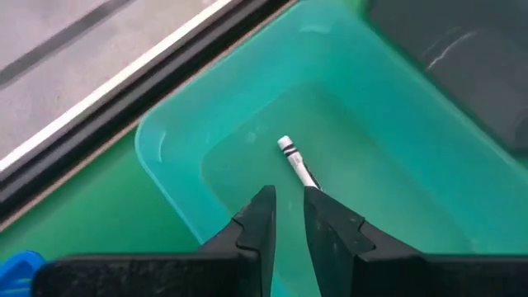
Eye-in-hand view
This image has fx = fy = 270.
The remaining forward travel before the fingers are even with the silver-grey crayon at <294, 161> is 67 mm.
For the fingers to line up with the silver-grey crayon at <294, 161>, the hand should shift 8 mm right.
